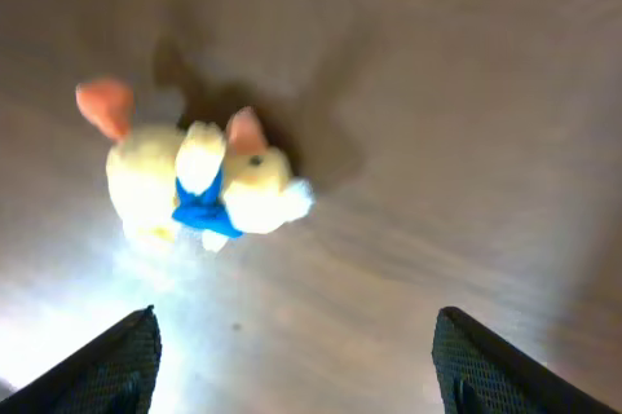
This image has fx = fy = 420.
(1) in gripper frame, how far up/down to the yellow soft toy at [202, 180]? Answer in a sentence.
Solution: Go 2.2 cm down.
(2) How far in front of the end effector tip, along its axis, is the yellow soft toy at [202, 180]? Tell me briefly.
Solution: 12.5 cm.
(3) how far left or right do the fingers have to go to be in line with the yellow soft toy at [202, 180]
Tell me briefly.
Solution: Around 5.0 cm to the left.
